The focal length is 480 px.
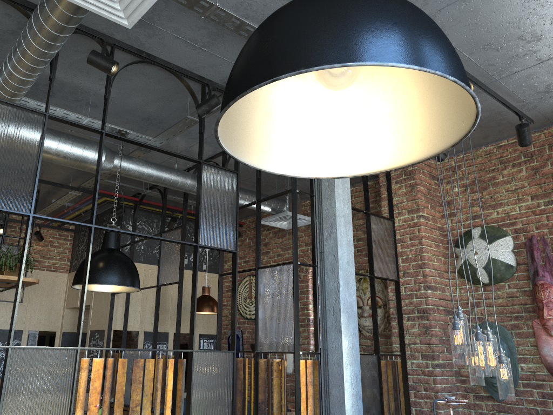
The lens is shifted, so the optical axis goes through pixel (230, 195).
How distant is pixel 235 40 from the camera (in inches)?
121

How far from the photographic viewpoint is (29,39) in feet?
8.22

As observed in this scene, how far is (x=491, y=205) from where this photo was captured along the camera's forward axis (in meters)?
4.33

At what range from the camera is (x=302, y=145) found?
4.12 ft

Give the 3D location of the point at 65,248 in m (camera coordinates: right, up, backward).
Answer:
(-2.63, -0.85, -7.56)

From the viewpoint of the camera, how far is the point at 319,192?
395cm

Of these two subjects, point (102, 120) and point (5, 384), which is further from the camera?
point (102, 120)

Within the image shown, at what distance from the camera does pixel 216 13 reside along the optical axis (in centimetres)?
261

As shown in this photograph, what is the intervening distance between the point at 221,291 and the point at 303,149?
10.7 feet

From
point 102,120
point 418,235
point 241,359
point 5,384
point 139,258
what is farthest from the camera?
point 139,258

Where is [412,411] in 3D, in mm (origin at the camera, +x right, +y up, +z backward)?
(1577, -1872, -4121)

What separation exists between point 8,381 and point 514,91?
12.5 ft

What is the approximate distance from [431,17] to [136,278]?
8.77ft

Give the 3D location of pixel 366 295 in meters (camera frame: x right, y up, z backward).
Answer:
(1.44, -1.07, -5.05)

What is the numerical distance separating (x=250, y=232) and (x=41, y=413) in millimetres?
4814

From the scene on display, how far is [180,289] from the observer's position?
4866 millimetres

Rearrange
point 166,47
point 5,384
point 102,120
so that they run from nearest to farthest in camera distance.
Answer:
point 5,384, point 102,120, point 166,47

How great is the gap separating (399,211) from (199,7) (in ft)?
9.87

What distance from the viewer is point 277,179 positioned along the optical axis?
5.50m

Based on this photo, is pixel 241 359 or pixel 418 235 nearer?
pixel 241 359

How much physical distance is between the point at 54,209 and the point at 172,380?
4.24 m

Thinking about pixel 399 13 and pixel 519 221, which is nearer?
pixel 399 13

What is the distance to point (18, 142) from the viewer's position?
2570 mm
